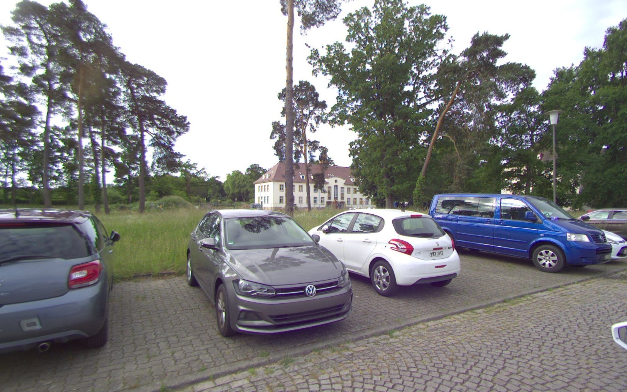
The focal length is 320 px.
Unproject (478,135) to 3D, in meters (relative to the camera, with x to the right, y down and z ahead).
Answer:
(18.49, -6.88, 36.48)

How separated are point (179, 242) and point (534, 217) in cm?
928

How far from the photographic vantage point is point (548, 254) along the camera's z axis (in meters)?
8.12

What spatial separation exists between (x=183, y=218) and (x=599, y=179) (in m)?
53.8

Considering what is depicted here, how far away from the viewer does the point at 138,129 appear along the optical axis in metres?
40.3

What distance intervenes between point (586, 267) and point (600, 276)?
3.23 feet

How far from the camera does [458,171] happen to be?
3533cm

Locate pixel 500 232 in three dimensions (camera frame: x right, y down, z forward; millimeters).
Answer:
(5205, 914, 9046)

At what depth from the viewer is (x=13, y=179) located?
248 ft

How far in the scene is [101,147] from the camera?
39054mm

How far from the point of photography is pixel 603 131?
44095 mm

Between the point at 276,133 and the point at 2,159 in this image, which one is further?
the point at 2,159

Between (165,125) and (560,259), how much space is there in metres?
46.9

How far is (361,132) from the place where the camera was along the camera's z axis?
41.8m

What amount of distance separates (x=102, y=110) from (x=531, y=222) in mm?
43314

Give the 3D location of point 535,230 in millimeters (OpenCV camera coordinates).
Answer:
(5699, 804, 8364)

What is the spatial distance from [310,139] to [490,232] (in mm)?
47108

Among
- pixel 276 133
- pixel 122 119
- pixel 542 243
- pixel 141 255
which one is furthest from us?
pixel 276 133

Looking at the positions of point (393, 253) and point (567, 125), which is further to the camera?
point (567, 125)

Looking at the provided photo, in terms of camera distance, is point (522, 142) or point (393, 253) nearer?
point (393, 253)

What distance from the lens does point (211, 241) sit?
4400mm

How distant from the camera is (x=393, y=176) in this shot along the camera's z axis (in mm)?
46393

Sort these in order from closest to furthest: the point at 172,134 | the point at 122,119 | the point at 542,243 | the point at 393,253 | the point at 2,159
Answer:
the point at 393,253 < the point at 542,243 < the point at 122,119 < the point at 172,134 < the point at 2,159
